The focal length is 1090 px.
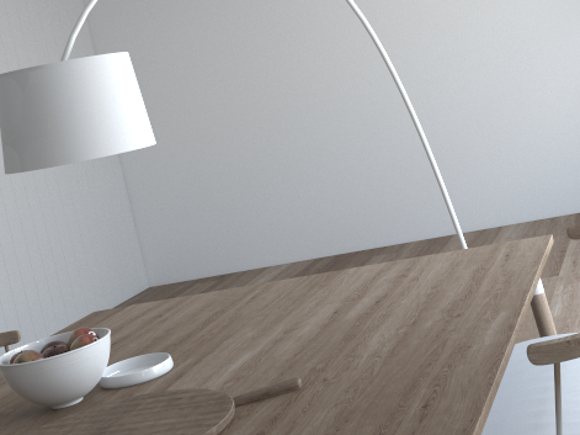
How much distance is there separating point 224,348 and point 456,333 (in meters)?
0.78

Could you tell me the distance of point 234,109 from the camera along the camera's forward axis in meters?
9.22

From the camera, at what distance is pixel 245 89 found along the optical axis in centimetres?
916

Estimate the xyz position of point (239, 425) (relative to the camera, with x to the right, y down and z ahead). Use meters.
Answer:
(-0.11, 0.47, 2.50)

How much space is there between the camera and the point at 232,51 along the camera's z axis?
9.14m

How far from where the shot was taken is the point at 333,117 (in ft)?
29.4

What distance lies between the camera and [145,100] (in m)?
9.47

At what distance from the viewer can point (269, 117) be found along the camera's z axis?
9148 mm

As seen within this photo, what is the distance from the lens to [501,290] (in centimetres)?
319

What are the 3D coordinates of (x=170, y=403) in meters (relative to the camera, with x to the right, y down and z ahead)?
(-0.29, 0.46, 2.75)

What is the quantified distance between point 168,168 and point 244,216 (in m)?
0.80

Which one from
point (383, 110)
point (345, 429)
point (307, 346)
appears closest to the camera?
point (345, 429)

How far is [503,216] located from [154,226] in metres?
3.05

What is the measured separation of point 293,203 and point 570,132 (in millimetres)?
2378

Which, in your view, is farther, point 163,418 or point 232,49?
point 232,49

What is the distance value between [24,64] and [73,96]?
5609 millimetres

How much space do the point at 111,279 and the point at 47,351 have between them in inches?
244

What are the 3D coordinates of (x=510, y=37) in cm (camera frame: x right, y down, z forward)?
(173, -141, 840)

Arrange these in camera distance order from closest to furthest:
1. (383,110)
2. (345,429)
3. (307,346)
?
1. (345,429)
2. (307,346)
3. (383,110)

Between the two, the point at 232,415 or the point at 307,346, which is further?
the point at 307,346

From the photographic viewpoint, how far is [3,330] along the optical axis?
7703 mm

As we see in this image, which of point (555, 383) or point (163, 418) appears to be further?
point (163, 418)

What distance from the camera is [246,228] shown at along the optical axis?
939cm
